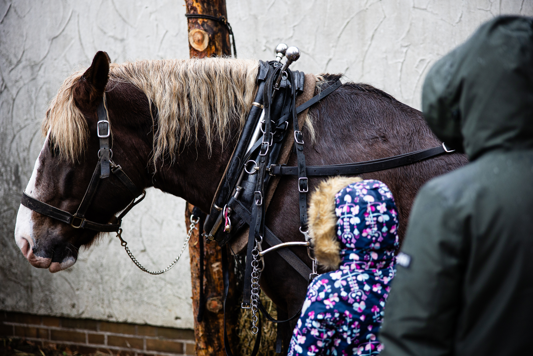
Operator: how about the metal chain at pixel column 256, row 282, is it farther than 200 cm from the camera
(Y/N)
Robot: N
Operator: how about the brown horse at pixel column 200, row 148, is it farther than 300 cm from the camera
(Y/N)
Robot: N
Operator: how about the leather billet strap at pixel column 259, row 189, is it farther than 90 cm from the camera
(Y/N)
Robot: Y
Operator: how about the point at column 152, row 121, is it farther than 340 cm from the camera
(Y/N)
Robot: N
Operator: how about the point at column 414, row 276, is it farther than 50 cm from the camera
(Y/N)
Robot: Y
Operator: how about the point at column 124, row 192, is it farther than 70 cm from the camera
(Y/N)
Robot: Y
